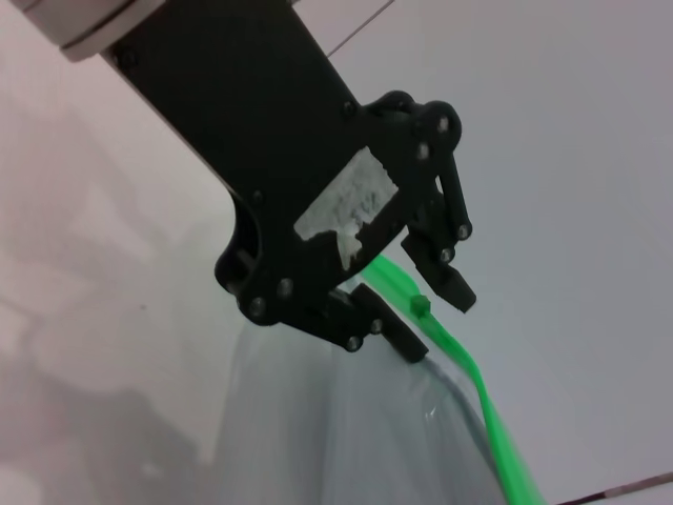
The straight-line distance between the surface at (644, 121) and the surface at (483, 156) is 112 mm.
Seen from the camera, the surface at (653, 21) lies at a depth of 412 mm.
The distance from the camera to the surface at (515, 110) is 469 mm.
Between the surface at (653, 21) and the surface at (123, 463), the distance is 404 mm.
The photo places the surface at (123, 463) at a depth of 293 mm.
